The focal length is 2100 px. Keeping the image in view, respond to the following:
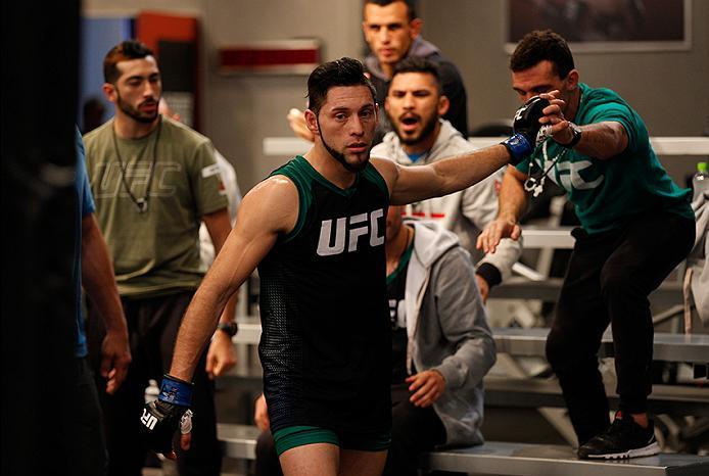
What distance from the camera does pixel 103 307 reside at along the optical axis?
276 inches

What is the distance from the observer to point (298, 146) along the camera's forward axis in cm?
1018

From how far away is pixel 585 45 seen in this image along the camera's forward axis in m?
14.7

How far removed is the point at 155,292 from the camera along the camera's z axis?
8.41 metres

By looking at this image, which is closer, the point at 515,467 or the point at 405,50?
the point at 515,467

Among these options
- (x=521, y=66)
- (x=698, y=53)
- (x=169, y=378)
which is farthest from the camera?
(x=698, y=53)

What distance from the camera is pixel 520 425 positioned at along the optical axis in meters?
13.0

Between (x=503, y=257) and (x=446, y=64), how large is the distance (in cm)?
131

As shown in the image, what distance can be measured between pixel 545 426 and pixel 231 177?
331cm

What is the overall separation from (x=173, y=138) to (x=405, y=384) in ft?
4.73

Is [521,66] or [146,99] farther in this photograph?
[146,99]

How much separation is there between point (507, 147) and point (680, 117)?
22.9ft

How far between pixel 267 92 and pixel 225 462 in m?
6.22

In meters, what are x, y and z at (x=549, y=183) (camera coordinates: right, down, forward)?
(1.20, -0.34, 12.91)

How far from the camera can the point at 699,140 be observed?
28.8 ft

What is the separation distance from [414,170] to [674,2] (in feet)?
27.6

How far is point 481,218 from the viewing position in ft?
29.0

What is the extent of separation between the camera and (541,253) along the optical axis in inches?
550

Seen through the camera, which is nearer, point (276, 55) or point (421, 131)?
point (421, 131)

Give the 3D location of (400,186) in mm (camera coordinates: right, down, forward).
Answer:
(141, -156, 6364)

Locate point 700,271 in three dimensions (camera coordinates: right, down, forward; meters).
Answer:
(1.34, 0.13, 8.11)

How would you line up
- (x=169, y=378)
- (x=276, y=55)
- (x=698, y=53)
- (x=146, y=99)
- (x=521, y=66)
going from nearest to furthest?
(x=169, y=378), (x=521, y=66), (x=146, y=99), (x=698, y=53), (x=276, y=55)

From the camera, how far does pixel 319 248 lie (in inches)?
232
